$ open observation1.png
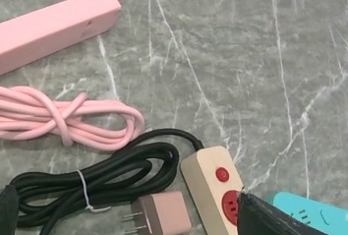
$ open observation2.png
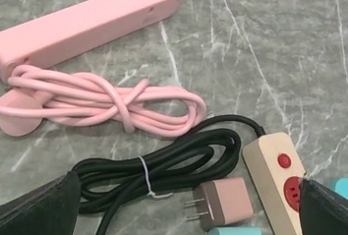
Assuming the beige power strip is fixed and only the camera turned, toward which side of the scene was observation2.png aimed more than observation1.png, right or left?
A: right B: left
B

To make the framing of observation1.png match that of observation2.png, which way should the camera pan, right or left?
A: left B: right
A

